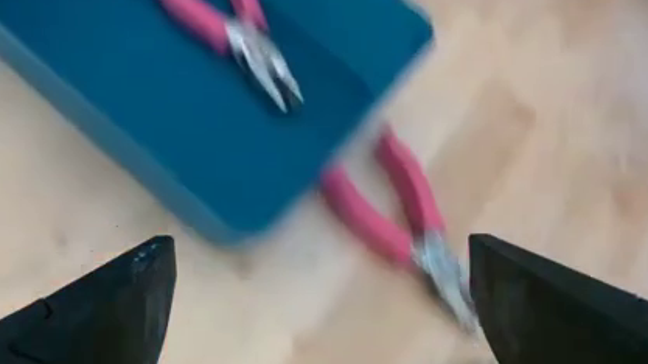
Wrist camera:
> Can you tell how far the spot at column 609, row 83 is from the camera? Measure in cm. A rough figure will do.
Around 45 cm.
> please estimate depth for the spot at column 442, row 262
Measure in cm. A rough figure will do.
Around 32 cm.
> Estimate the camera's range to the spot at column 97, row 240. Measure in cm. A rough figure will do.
Around 27 cm.
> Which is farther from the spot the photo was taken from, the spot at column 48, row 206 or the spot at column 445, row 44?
The spot at column 445, row 44.
